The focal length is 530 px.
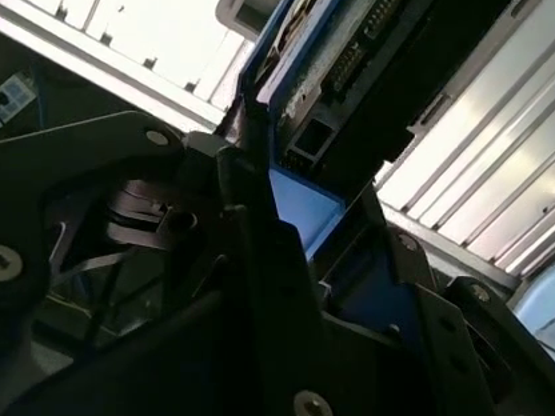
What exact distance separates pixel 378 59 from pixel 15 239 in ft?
0.271

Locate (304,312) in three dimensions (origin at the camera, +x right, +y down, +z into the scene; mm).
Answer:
(4, 16, 80)

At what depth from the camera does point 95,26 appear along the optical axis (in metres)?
0.427

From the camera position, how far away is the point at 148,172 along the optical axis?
0.103m

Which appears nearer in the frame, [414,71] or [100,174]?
[100,174]

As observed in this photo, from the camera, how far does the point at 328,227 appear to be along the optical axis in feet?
0.428

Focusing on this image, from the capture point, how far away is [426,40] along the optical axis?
11.3 centimetres

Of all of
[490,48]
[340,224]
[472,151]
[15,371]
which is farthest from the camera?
[472,151]

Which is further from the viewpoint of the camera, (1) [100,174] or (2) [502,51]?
(2) [502,51]

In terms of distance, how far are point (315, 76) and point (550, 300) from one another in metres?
0.504

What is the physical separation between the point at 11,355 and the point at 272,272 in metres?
0.039

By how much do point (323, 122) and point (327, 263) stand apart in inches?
1.48

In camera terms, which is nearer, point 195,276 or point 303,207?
point 195,276

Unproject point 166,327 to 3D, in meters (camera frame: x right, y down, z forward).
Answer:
(-0.016, 0.017, 0.075)

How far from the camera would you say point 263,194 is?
107 millimetres

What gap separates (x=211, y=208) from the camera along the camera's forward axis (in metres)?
0.110

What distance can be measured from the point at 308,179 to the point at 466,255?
47.6 centimetres

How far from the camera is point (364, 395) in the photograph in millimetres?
79

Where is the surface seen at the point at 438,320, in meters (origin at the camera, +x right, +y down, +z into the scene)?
(0.029, 0.020, 0.096)

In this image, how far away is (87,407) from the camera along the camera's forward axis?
6.0 cm

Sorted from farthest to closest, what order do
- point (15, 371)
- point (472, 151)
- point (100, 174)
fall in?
point (472, 151), point (100, 174), point (15, 371)

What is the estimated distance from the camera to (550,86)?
45.9 cm
